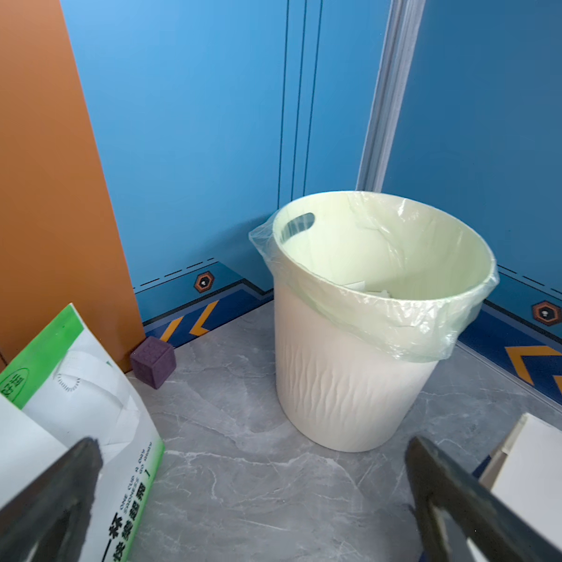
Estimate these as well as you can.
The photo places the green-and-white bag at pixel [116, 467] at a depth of 14 in.
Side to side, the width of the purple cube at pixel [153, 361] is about 3 in.
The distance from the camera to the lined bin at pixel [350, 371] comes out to 15 in.
